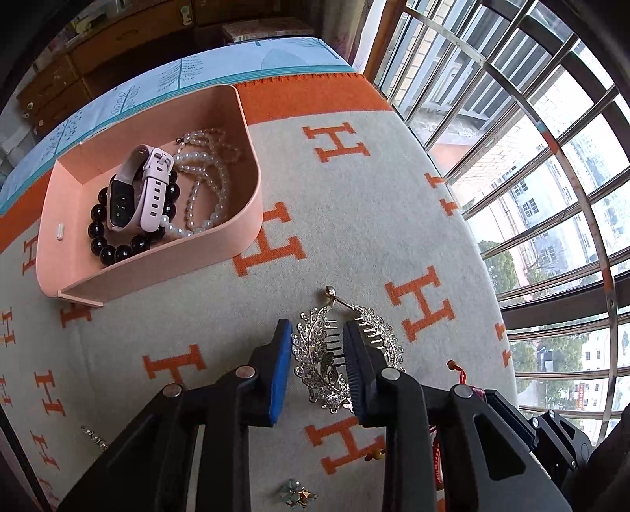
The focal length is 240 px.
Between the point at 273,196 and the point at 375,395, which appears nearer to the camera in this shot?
the point at 375,395

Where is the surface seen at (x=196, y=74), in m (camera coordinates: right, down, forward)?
(-0.145, -0.238, 0.201)

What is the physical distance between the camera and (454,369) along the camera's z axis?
14.6 cm

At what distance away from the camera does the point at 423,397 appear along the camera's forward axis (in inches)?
2.44

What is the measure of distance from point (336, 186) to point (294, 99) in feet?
0.37

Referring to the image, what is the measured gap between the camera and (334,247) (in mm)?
161

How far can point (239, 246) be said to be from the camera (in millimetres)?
142

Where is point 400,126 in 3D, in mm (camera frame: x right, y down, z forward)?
(89, -143, 206)

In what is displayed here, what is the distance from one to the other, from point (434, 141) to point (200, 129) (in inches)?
25.13

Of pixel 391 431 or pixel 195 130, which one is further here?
pixel 195 130

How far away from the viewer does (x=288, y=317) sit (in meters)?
0.15

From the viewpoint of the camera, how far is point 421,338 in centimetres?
15.3

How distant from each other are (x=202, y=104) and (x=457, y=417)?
236 millimetres

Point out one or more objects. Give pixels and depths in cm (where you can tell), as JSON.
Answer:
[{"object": "pink watch", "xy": [154, 189], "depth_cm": 11.7}, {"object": "crystal leaf hair comb", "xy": [319, 362], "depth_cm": 13.2}, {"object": "black bead bracelet", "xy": [106, 246]}, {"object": "pink tray", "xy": [252, 221]}, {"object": "pearl necklace", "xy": [213, 177]}, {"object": "brooch", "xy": [297, 496]}]

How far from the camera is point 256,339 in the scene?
0.458 ft

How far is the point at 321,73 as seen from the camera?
0.706 feet

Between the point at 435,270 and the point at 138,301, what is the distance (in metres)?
0.22

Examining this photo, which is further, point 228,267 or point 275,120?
point 275,120
